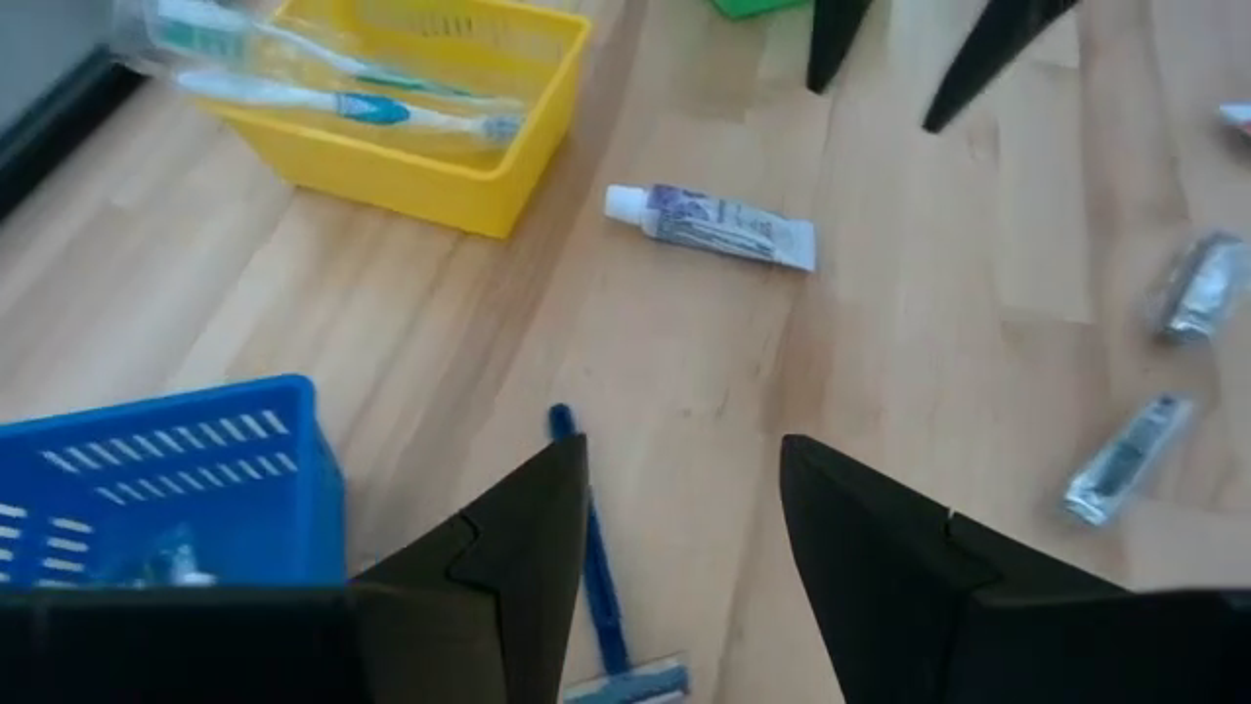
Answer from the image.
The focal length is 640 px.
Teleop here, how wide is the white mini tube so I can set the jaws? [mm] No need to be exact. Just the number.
25
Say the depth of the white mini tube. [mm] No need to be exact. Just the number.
290
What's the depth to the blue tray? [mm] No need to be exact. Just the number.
228
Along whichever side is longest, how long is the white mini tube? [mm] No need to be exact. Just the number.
102
